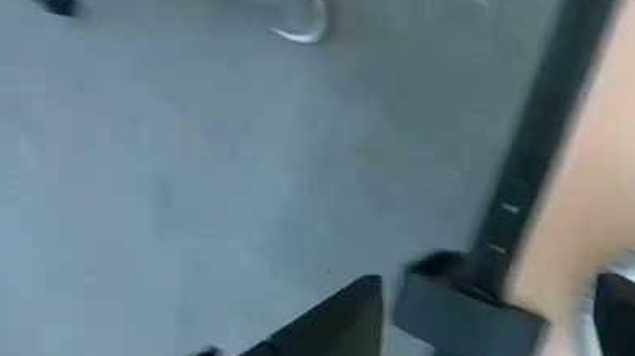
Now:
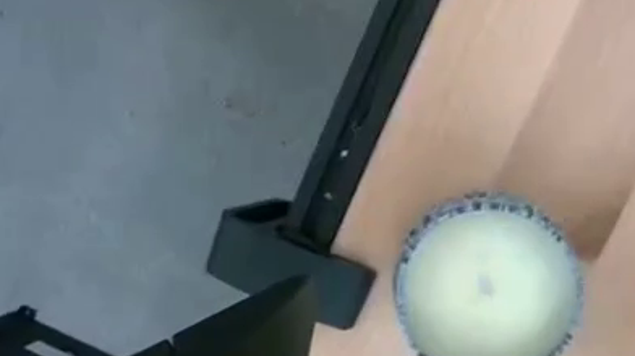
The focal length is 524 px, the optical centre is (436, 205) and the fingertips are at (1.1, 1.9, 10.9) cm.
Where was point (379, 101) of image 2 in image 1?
[538, 155]
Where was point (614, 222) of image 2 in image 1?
out of view
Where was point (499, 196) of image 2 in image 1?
out of view
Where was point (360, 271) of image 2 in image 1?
[534, 320]
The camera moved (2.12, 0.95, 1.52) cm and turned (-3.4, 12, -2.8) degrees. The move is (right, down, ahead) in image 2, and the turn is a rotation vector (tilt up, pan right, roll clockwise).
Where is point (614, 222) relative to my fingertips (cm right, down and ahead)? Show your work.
In image 1: out of view, so can't triangulate
Estimated depth ≈ 19.2 cm
Right of the camera = (x − centre x) × depth ÷ focal length = (614 − 436) × 19.2 ÷ 524 = 6.5 cm
Down from the camera = (y − centre y) × depth ÷ focal length = (222 − 205) × 19.2 ÷ 524 = 0.6 cm
Offset = (right, down, depth) − fingertips = (6.5, 0.6, 19.2) − (1.1, 1.9, 10.9) = (5.4, -1.3, 8.3) cm
Would closing now pinch that exact spot? no
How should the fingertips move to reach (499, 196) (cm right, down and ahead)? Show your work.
In image 1: out of view, so can't triangulate
Estimated depth ≈ 17.5 cm
Right of the camera = (x − centre x) × depth ÷ focal length = (499 − 436) × 17.5 ÷ 524 = 2.1 cm
Down from the camera = (y − centre y) × depth ÷ focal length = (196 − 205) × 17.5 ÷ 524 = -0.3 cm
Offset = (right, down, depth) − fingertips = (2.1, -0.3, 17.5) − (1.1, 1.9, 10.9) = (1.0, -2.2, 6.6) cm
Would closing now pinch that exact spot? no
